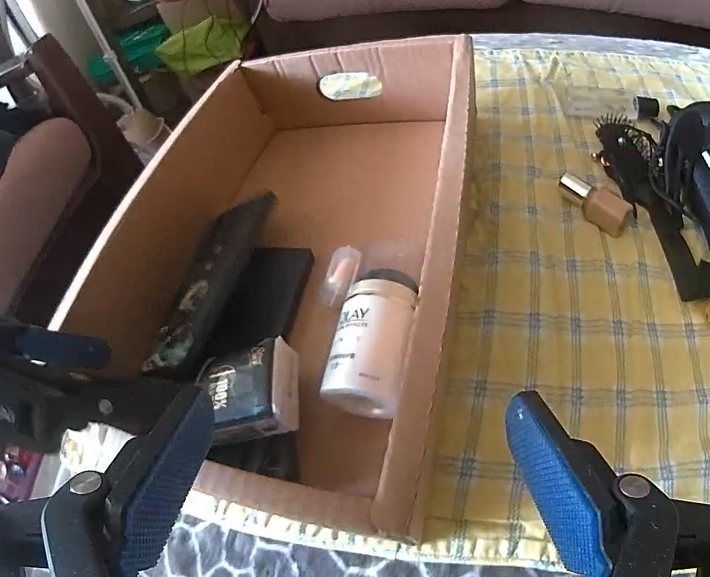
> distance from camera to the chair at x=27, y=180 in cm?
62.4
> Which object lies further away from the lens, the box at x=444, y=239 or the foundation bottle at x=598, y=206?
foundation bottle
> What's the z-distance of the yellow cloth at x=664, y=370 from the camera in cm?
22.3
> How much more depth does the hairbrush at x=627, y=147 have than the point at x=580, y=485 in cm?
24.5
